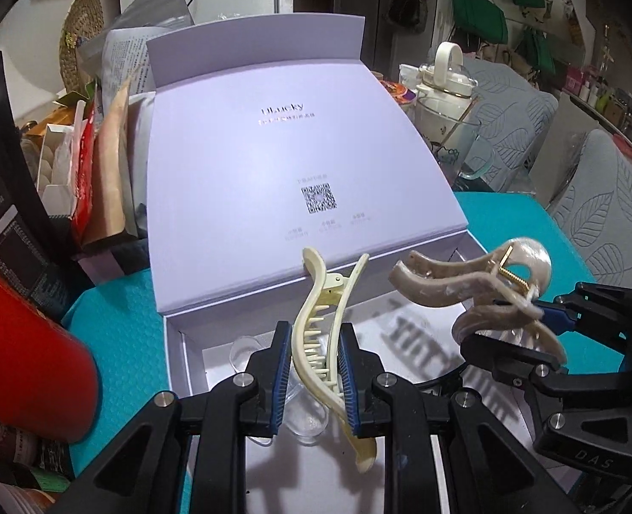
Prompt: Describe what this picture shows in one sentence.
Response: Two black grippers hold hair claw clips over an open pale lilac box on a teal-covered table, with household clutter and patterned chairs around it.

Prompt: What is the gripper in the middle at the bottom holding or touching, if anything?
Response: It is holding a cream-colored hair claw clip between its blue-padded fingers.

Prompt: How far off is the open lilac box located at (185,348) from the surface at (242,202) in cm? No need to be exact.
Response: 10

